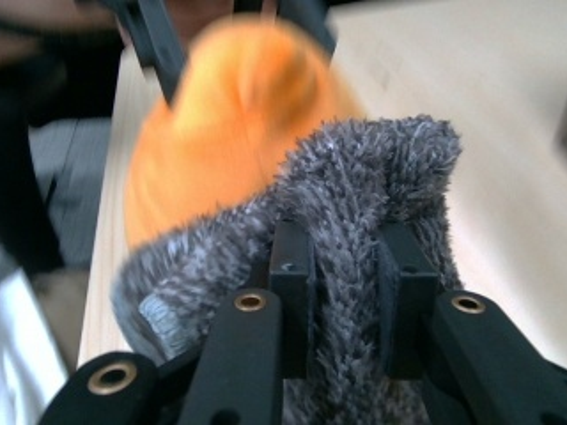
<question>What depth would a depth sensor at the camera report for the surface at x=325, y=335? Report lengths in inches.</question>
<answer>3.1 in</answer>
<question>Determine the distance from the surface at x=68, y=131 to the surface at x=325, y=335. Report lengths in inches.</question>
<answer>71.4 in</answer>
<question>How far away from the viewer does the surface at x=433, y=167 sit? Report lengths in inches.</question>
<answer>3.3 in</answer>
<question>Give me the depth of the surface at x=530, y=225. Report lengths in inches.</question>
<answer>9.2 in</answer>
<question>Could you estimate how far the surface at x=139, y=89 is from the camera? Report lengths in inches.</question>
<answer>16.1 in</answer>
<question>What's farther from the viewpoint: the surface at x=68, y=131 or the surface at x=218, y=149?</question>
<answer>the surface at x=68, y=131</answer>
